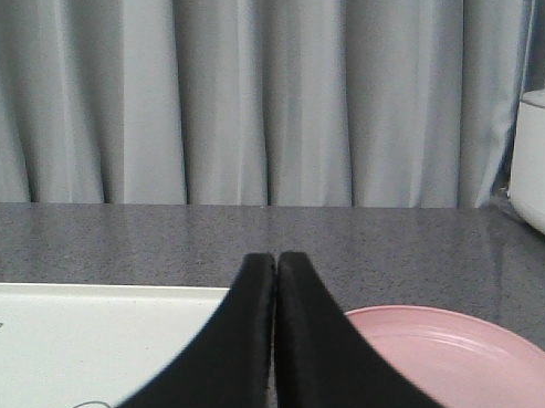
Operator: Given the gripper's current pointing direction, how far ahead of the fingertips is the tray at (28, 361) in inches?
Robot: 10.2 inches
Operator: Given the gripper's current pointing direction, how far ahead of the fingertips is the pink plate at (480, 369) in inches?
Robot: 9.0 inches
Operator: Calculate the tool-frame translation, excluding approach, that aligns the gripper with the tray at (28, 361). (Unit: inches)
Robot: left: 7.8 inches / down: 9.6 inches
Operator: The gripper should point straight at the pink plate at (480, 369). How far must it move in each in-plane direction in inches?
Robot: right: 6.2 inches / down: 9.1 inches
